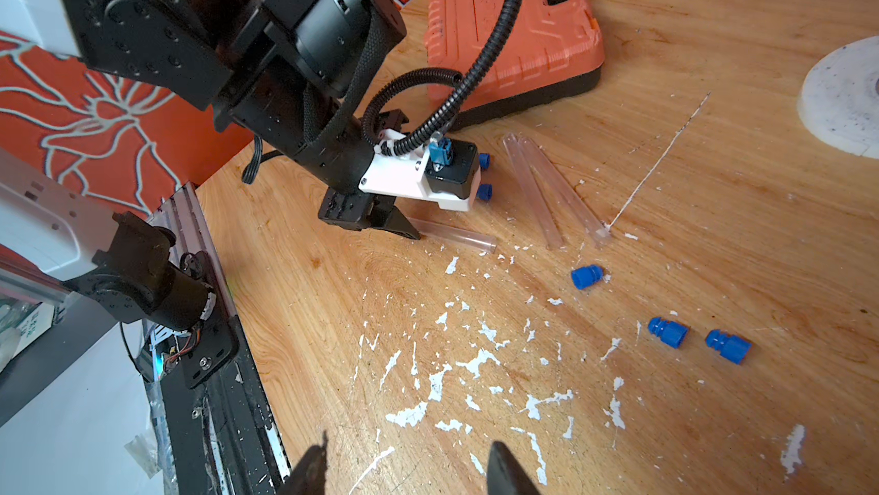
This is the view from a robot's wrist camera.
**Advising a photographer using on-camera flash on two matching objects: which risks being overexposed, the test tube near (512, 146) or the blue stopper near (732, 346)?**
the blue stopper

**Turned a quarter turn clockwise, would the blue stopper sit above the test tube in the picture?**
no

**With the camera held level facing north, which way from centre lies the blue stopper, east or west?**
east

**Suppose a sound pulse were emitted from the camera. Which would it hit sooner, the blue stopper or the test tube?**
the blue stopper

